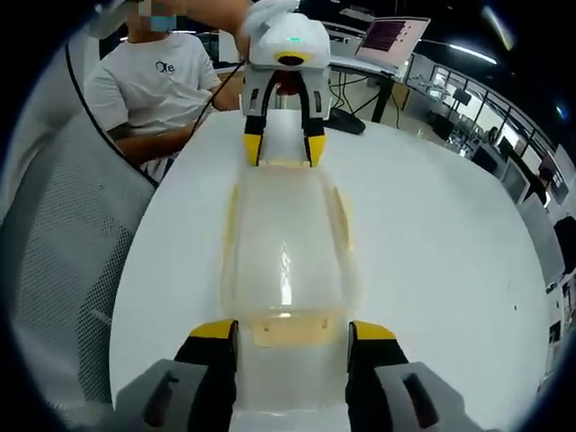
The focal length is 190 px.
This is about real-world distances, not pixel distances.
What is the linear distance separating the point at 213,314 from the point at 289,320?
0.199 feet

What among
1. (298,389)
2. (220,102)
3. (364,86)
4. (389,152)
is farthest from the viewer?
(364,86)

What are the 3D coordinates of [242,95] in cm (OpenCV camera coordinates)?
(-5.6, -15.9, 17.8)

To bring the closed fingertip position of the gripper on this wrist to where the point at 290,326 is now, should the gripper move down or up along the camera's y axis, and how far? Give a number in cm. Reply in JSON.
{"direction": "down", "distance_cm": 1.9}

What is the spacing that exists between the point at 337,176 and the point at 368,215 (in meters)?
0.070

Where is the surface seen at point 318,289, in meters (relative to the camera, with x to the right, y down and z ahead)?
(0.024, 0.050, 0.153)

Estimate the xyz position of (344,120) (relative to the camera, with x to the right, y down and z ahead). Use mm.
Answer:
(107, -215, 314)

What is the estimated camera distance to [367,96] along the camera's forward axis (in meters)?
2.741

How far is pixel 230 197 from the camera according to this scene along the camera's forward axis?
0.671 ft

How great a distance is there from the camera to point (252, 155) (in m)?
0.219

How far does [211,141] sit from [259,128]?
12.7 cm

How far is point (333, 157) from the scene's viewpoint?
10.53 inches

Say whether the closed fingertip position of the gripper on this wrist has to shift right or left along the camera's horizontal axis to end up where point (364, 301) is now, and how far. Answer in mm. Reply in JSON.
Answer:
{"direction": "right", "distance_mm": 54}

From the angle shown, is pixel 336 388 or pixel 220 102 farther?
pixel 220 102

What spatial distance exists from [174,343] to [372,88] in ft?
15.448

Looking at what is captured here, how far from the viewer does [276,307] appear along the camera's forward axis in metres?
0.141

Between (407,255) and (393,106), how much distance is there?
15.773 feet

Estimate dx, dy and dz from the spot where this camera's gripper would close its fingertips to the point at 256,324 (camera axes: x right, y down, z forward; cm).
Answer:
(-3.6, 1.7, 0.4)

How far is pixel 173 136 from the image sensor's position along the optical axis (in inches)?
14.91

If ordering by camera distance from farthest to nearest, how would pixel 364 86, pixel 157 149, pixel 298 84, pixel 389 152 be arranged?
pixel 364 86 > pixel 157 149 > pixel 389 152 > pixel 298 84

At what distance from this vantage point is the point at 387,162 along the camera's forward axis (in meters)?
0.281

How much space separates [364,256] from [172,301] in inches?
7.17

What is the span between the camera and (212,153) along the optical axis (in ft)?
0.835

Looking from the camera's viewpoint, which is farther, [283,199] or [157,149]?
[157,149]

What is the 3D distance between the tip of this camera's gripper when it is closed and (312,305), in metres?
0.019

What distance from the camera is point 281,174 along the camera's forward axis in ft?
0.759

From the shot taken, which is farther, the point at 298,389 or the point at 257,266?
the point at 257,266
